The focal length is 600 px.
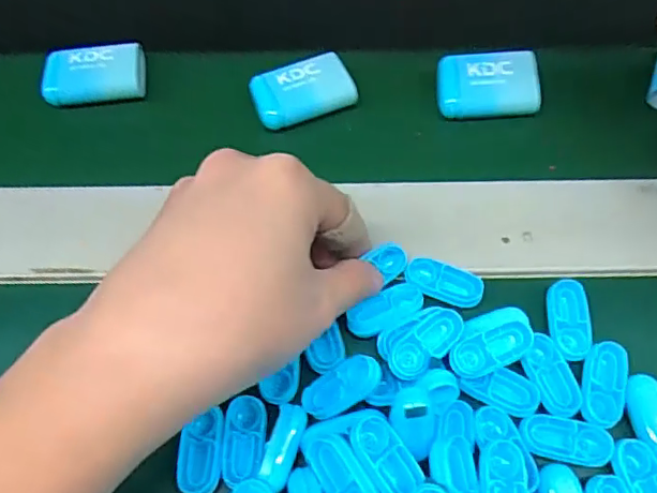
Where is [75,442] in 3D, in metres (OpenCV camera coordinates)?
(-0.065, 0.050, 0.155)

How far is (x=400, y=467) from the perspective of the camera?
0.21 m

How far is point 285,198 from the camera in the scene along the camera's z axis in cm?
19.4

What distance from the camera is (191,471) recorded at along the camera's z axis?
224 mm

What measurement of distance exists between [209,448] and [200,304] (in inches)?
3.13

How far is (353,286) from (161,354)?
8.3 centimetres

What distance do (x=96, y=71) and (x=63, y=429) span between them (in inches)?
8.86

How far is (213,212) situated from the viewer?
18.5cm

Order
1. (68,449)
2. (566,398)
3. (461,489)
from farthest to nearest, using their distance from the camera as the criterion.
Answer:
(566,398), (461,489), (68,449)

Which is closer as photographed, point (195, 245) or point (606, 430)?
point (195, 245)

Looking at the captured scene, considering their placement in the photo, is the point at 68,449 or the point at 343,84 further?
the point at 343,84

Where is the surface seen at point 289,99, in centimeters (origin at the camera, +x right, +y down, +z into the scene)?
(-2.0, -7.6, 31.2)

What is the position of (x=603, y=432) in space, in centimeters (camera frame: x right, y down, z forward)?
(10.5, 7.1, 22.8)

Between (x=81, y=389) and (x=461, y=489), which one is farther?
(x=461, y=489)

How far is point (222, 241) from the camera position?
0.18 m

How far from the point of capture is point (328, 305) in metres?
0.20

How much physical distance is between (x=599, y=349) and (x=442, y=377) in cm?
7.2

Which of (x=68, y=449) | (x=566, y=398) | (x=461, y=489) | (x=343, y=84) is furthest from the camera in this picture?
(x=343, y=84)

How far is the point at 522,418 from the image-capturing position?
23.2cm

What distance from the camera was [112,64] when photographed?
0.33 metres

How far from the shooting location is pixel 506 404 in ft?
0.77

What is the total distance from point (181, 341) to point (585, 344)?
0.543ft
